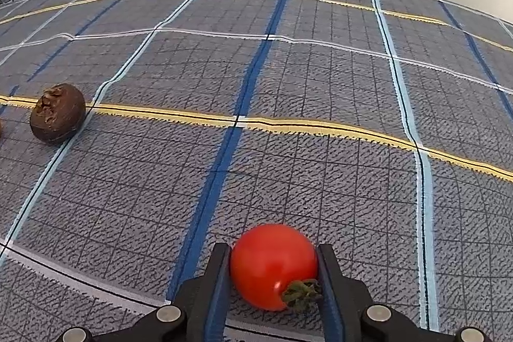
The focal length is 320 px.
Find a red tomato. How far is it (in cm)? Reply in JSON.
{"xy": [273, 273], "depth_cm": 9.8}
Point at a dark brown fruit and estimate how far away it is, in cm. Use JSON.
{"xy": [58, 113], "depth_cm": 16.0}
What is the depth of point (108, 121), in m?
0.183
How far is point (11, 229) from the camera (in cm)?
13.0
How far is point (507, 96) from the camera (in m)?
0.216
